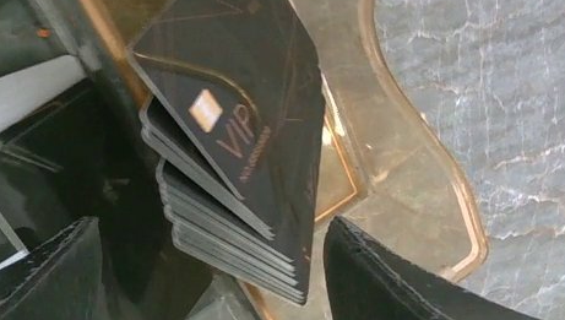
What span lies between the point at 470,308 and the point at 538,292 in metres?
0.267

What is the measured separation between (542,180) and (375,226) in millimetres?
104

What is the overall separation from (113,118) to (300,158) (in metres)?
0.065

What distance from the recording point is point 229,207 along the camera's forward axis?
15.0cm

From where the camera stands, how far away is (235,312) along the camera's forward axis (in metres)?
0.234

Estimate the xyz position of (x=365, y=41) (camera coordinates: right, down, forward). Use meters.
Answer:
(0.034, -0.049, 0.225)

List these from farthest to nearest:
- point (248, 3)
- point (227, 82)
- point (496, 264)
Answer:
point (496, 264) > point (248, 3) > point (227, 82)

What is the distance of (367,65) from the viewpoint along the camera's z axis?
0.750ft

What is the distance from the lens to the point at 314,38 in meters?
0.214

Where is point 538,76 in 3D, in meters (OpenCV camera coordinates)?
(0.123, -0.040, 0.274)

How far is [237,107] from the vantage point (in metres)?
0.157

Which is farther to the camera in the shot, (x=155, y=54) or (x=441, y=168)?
(x=441, y=168)

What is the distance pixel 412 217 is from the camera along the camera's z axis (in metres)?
0.263

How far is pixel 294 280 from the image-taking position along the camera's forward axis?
16.6cm

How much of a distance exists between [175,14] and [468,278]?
22.4cm

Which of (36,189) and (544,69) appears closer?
(36,189)

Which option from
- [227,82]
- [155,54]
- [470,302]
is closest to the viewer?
[470,302]

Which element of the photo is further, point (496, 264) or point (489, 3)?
point (496, 264)

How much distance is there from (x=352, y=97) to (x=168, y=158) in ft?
0.367

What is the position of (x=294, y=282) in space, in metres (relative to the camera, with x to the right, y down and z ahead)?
(0.003, 0.038, 0.166)

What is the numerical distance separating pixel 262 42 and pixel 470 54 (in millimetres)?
118

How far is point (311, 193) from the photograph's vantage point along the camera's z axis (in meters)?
0.186

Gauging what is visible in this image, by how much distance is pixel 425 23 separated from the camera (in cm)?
23.6
